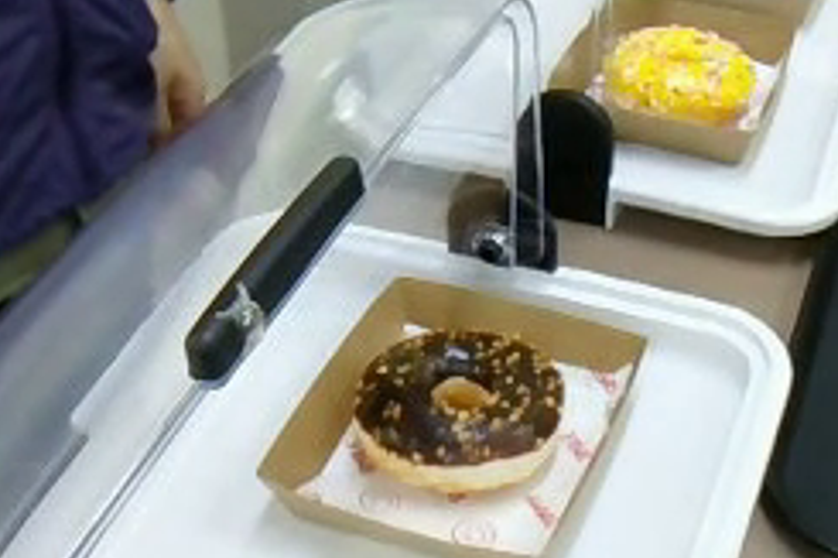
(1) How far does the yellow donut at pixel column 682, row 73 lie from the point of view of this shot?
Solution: 73.3 centimetres
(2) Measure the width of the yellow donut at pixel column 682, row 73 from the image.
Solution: 9.2 centimetres
